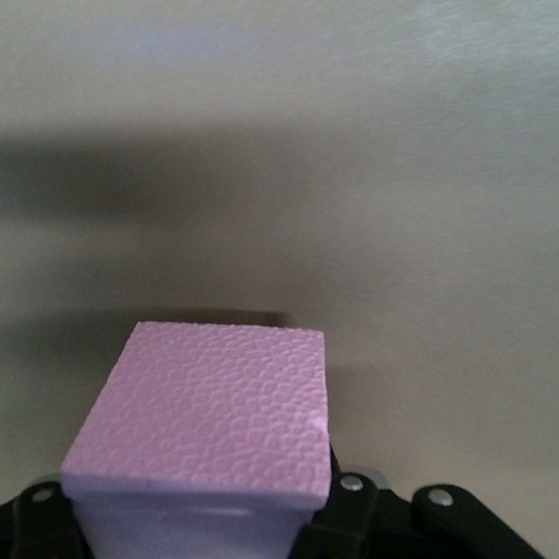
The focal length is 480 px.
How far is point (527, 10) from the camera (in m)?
0.14
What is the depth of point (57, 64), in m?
0.16
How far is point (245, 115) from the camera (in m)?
0.15
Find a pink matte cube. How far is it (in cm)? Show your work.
Position in the image: (197, 459)
Opposite edges: (74, 440), (328, 440)
Apparent span = 328 - 74 = 254 px
Physical span ~ 6.0 cm
Distance = focal length * physical span / apparent span = 480 * 6.0 / 254 = 11.3 cm
